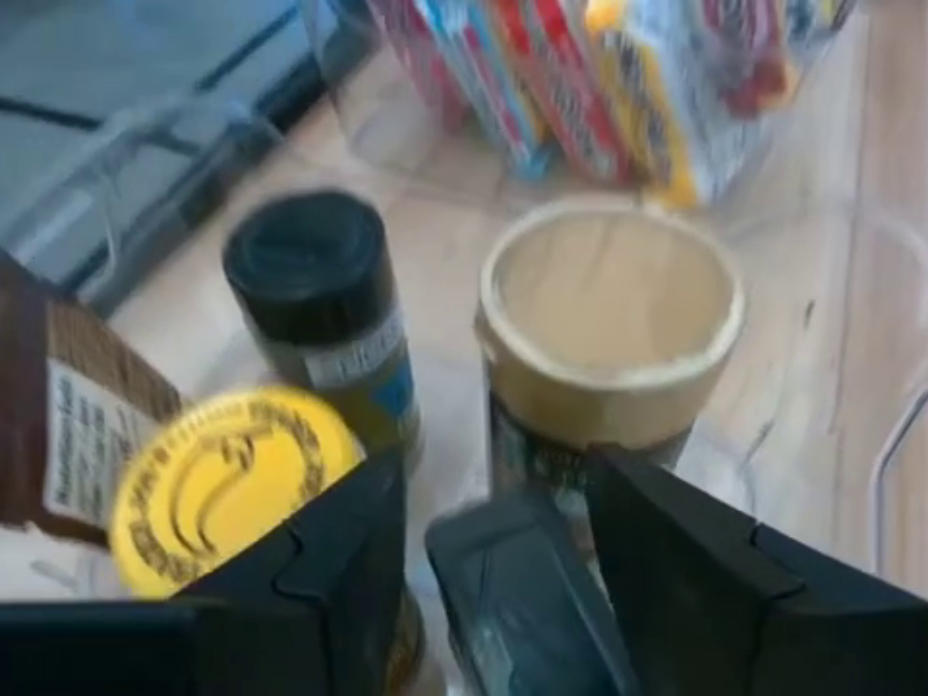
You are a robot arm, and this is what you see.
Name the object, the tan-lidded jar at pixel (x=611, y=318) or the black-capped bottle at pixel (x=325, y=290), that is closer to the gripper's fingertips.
the tan-lidded jar
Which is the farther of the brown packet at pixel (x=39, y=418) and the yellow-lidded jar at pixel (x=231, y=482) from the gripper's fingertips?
the brown packet
